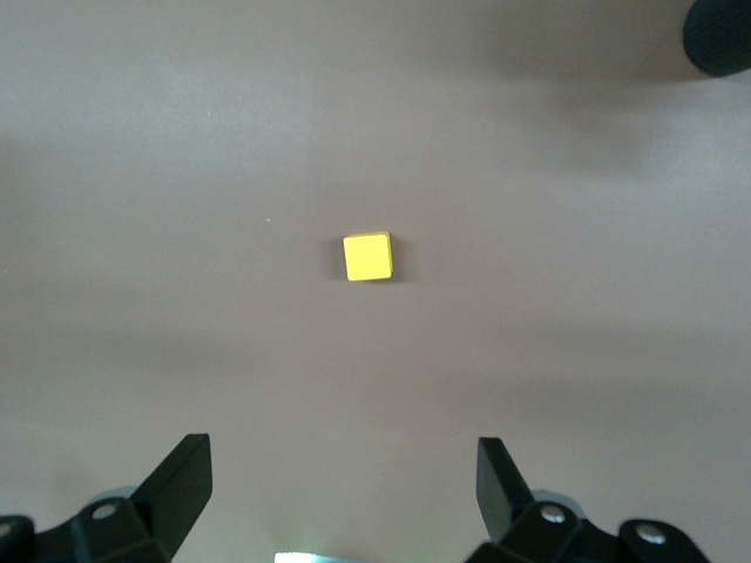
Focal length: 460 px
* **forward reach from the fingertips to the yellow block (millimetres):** 360
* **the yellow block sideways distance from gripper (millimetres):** right by 4
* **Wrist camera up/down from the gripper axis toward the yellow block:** up
